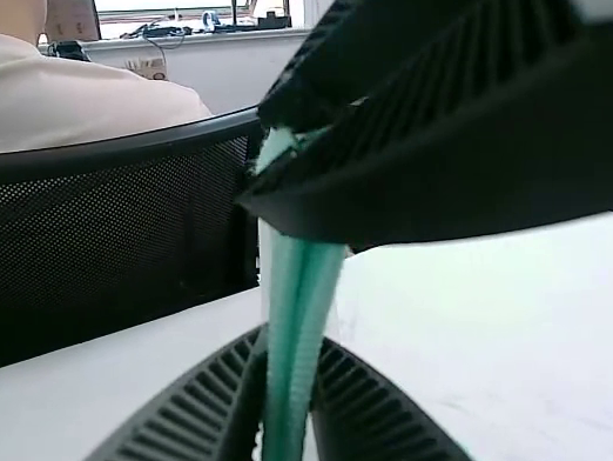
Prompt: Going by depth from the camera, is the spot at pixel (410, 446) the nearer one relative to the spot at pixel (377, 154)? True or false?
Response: false

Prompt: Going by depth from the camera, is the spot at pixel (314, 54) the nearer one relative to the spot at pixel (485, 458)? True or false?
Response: true

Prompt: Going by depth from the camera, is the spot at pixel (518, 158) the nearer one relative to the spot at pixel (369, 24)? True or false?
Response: true

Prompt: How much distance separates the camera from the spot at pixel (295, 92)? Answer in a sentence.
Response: As far as I can tell, the spot at pixel (295, 92) is 125 millimeters from the camera.

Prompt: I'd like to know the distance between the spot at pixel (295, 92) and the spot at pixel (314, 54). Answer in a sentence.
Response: The 3D distance between the spot at pixel (295, 92) and the spot at pixel (314, 54) comes to 10 millimeters.

